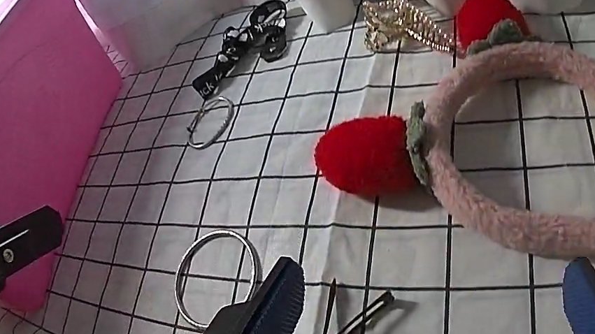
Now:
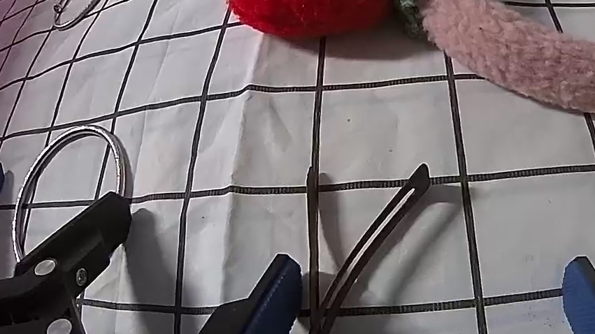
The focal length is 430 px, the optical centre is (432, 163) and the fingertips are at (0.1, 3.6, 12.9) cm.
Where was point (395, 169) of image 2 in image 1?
[411, 281]
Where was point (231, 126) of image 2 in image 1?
[322, 246]
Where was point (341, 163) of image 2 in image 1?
[381, 275]
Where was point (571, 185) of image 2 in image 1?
[510, 297]
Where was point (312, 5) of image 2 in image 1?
[368, 183]
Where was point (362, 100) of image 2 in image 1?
[396, 238]
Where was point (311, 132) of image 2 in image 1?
[367, 255]
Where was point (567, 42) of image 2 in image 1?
[508, 217]
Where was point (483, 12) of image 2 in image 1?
[461, 196]
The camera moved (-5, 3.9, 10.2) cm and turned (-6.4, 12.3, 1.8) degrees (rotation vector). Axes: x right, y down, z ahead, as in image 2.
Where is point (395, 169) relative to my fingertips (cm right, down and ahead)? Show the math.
In image 1: (411, 281)
Lens distortion: small
Corrected for the turn = (411, 281) rotated by (6.4, -12.3, -1.8) degrees = (321, 236)
Shift in x = 321 - 395 = -74 px
Pixels from centre = 321 - 432 = -111 px
Depth = (focal length * move right - pixels from centre * move ahead) / shift = (430 * (-5) - (-111) * 10.2) / (-74) = (-2150 - (-1132.2)) / (-74) = -1017.8 / (-74) = 13.8 cm
Right of the camera = (x - centre x) * depth / focal length = (395 - 432) * 13.8 / 430 = -1.2 cm
Down from the camera = (y - centre y) * depth / focal length = (169 - 163) * 13.8 / 430 = 0.2 cm
Offset = (right, down, depth) - fingertips = (-1.2, 0.2, 13.8) - (0.1, 3.6, 12.9) = (-1.3, -3.4, 0.9) cm
Between the fingers? no
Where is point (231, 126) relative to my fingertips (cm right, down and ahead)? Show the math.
In image 1: (322, 246)
Lens distortion: too large to triangulate
Depth ≈ 13.8 cm
Right of the camera ≈ -7.0 cm
Down from the camera ≈ -1.3 cm
Offset = (right, down, depth) - fingertips = (-7.0, -1.3, 13.8) - (0.1, 3.6, 12.9) = (-7.1, -4.9, 0.9) cm
Between the fingers? no
